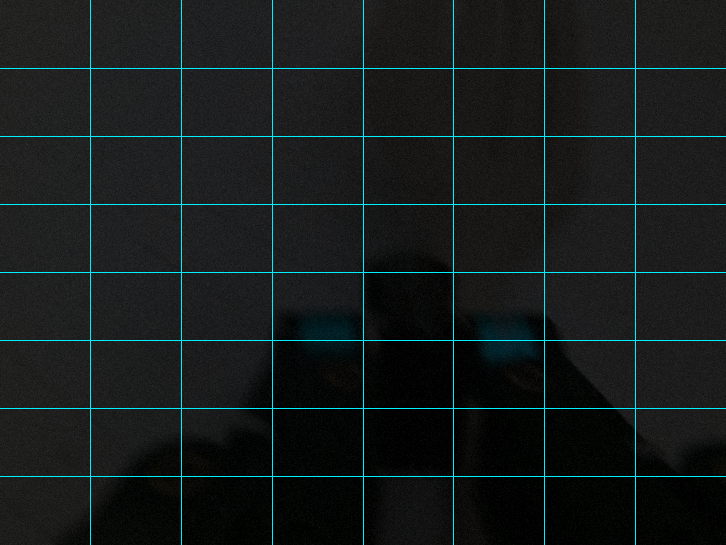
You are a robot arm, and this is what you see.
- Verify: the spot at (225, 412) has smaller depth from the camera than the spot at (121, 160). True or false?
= True.
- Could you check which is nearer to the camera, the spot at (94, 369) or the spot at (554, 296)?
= spot at (94, 369)
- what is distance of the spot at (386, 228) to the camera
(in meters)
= 0.139
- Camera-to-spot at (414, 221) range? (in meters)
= 0.141
